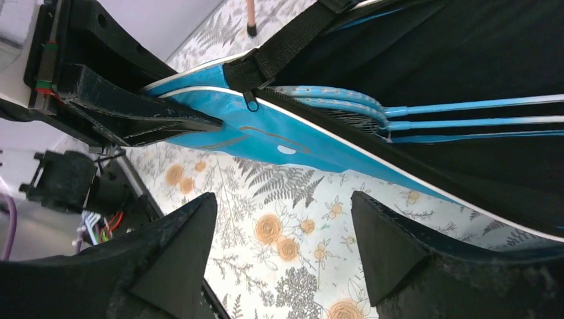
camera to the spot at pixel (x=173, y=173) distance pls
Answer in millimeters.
~508 millimeters
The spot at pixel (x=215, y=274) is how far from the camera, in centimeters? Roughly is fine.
~40 centimeters
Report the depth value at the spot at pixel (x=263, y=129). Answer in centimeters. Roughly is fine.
~24 centimeters
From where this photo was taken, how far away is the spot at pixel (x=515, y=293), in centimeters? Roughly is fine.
~5 centimeters
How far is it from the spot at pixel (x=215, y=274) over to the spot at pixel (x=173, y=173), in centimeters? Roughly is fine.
~20 centimeters
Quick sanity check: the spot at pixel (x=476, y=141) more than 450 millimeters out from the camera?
no
